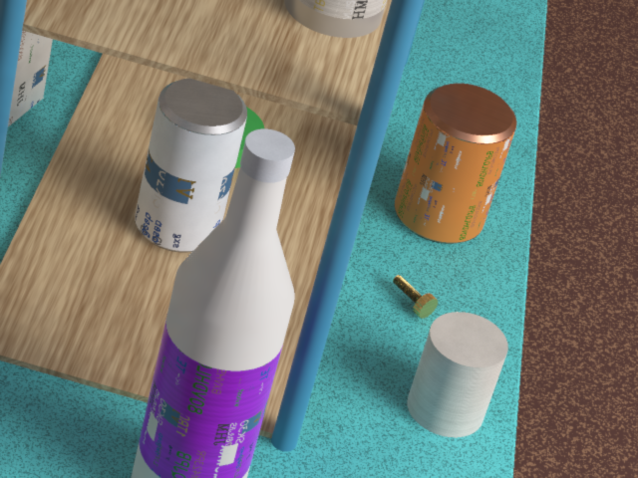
> How far away from the viewer does the can at pixel 189,163 sit? A rough figure will do.
The camera is 5 ft from the can at pixel 189,163.
> How far away from the viewer does the cylinder at pixel 457,373 sit? A rough figure will do.
The camera is 5 ft from the cylinder at pixel 457,373.
> How far away from the viewer does the point at 535,255 sit? A rough figure will do.
The camera is 10 ft from the point at 535,255.
> How far away from the viewer does the bolt at pixel 422,302 sit? A rough figure will do.
The camera is 6 ft from the bolt at pixel 422,302.
> How far away from the viewer does the bottle at pixel 223,332 sit? A rough figure will do.
The camera is 5 ft from the bottle at pixel 223,332.
> How far away from the viewer does the point at 356,256 sit? A rough figure will do.
The camera is 6 ft from the point at 356,256.
> Distance of the point at 306,169 from the lens? A rough figure will do.
I'd say 6 ft.
